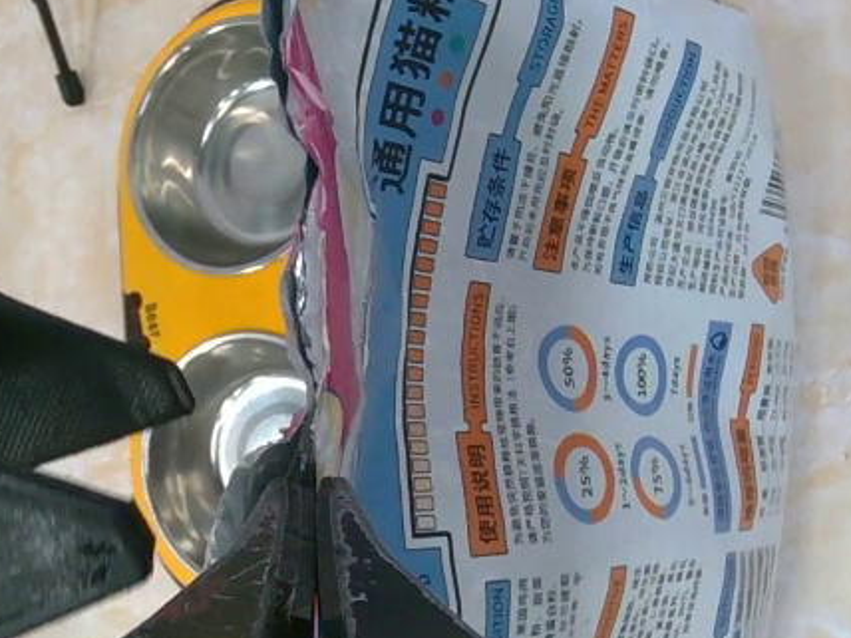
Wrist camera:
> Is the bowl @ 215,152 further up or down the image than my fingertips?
up
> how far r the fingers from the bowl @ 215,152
0.394 m
